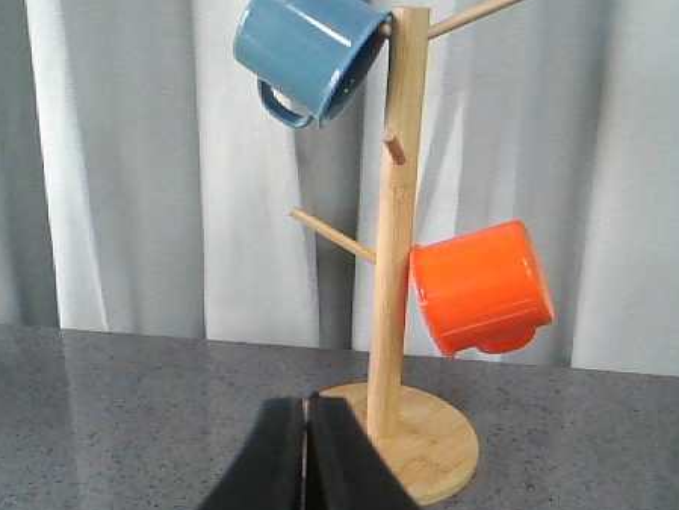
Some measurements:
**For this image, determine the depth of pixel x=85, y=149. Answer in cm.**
60.9

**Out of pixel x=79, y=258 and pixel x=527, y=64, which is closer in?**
pixel x=527, y=64

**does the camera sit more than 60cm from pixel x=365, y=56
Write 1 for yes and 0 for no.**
0

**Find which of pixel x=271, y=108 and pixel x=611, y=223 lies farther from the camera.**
pixel x=611, y=223

